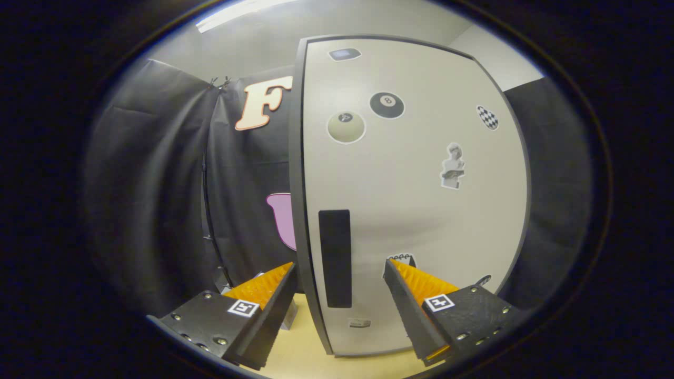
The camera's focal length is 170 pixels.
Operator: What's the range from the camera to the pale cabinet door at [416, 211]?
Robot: Roughly 185 mm from the viewpoint.
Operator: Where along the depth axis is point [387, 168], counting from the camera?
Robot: It's about 186 mm away.
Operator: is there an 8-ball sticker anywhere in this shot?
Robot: Yes, there's a black 8-ball sticker near the top of the pale panel.
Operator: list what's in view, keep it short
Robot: pale panel with stickers, dark vertical strip, two gripper fingers with markers, black curtains, letter F, purple curved shape, ceiling light
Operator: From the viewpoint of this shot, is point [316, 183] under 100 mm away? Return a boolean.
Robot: false
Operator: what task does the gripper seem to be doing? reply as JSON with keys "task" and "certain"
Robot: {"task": "approaching a pale door-like panel, possibly to open or close it", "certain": false}
